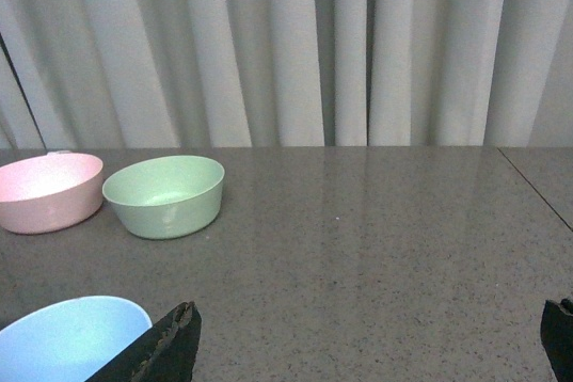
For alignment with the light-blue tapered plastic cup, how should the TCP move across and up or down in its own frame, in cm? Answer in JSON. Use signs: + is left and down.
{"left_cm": 14.9, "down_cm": 9.9}
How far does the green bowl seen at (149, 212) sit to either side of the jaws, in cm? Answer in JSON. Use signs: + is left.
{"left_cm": 16.5}
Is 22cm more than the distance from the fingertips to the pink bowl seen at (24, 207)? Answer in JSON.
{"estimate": false}
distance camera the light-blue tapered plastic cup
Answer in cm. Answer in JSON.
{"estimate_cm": 21.8}
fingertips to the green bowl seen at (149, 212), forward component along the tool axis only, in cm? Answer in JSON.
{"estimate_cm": 25.1}
